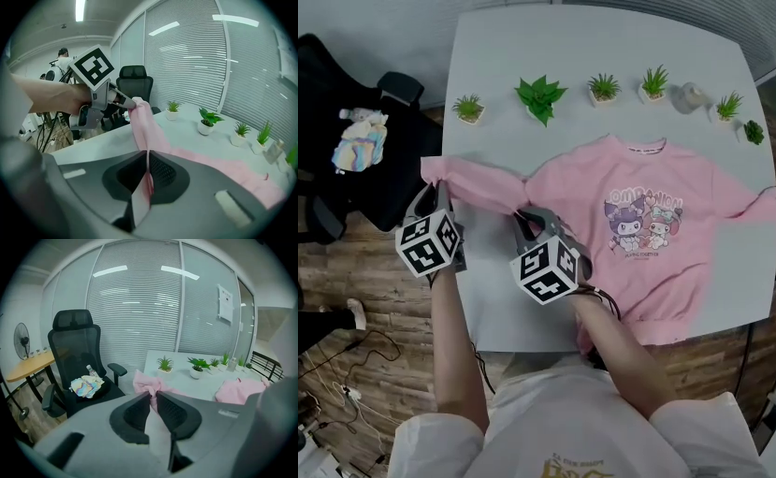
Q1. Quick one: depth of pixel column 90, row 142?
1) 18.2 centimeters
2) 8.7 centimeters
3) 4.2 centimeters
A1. 1

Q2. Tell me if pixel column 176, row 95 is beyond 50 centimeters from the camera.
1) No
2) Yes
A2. 2

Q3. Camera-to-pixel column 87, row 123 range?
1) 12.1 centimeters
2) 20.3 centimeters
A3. 1

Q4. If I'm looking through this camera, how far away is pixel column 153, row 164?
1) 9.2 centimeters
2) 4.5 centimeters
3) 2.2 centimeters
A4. 1

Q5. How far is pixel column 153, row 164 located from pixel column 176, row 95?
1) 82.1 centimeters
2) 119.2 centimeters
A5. 1

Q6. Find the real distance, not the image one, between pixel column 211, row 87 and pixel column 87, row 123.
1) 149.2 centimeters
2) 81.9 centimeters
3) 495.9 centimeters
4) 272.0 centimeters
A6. 2

